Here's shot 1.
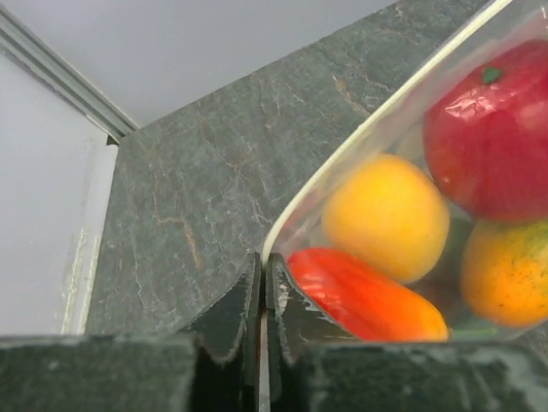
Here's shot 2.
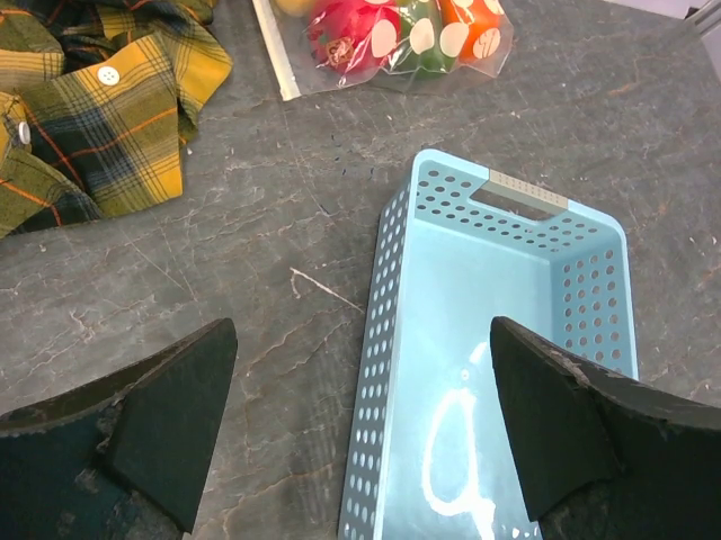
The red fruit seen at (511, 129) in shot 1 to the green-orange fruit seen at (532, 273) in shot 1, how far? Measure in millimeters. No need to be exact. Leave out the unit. 71
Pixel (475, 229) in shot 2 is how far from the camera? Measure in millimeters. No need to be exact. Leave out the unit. 411
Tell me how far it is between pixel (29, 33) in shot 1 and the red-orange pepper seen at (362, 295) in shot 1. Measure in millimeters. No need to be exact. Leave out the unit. 604
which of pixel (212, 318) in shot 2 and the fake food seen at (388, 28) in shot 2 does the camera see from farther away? fake food seen at (388, 28) in shot 2
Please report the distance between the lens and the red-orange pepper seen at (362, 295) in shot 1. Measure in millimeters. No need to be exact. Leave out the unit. 164
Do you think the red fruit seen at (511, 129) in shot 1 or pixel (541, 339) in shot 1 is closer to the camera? red fruit seen at (511, 129) in shot 1
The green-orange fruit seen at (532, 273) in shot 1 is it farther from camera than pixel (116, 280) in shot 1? no
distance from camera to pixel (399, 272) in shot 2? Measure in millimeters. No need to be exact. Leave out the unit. 295
